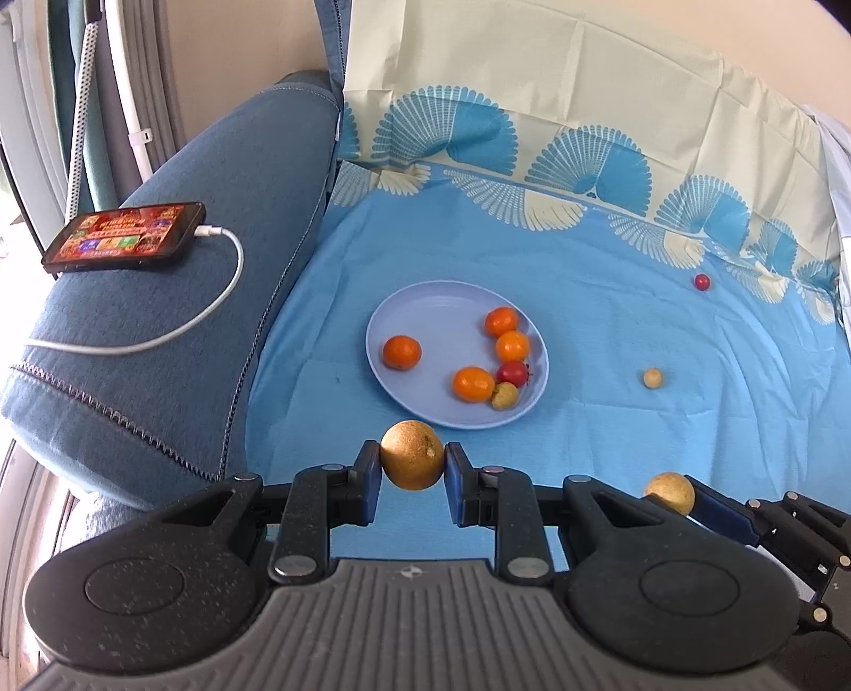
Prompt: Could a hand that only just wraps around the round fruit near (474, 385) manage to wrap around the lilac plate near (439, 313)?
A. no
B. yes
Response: A.

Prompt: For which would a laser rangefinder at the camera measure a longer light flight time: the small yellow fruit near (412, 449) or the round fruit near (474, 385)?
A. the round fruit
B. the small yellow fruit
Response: A.

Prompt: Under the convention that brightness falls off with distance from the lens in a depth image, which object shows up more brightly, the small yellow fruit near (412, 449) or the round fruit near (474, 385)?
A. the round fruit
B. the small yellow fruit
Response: B.

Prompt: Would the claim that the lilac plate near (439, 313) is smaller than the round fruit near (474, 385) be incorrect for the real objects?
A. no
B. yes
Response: B.

